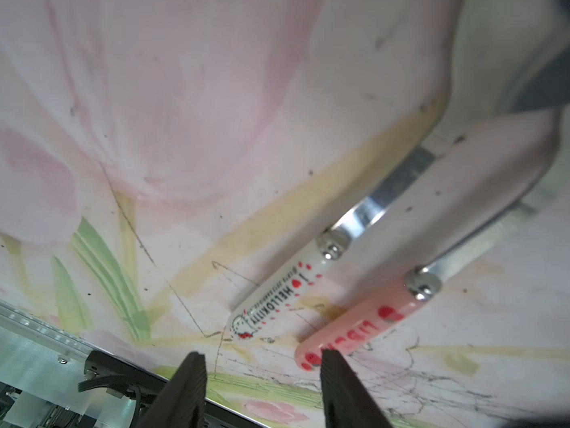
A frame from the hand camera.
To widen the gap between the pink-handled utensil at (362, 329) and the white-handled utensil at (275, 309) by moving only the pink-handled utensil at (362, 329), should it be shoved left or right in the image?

right

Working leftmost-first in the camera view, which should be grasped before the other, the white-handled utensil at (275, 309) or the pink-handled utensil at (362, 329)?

the white-handled utensil

